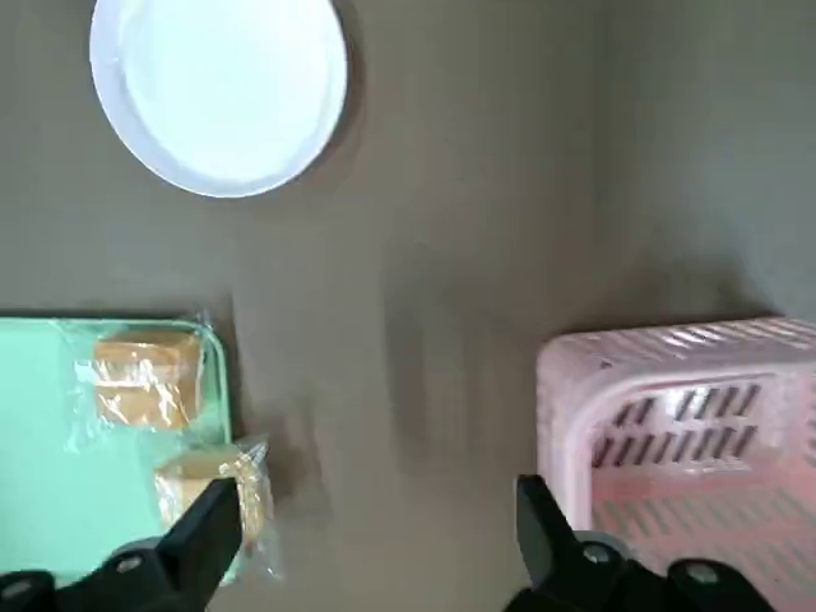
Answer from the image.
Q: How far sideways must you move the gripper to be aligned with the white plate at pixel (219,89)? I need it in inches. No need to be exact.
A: Best guess: 5 in to the left.
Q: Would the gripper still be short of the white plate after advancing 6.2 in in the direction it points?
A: Yes.
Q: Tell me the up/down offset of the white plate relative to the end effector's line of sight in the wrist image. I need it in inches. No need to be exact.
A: You need 8 in up.
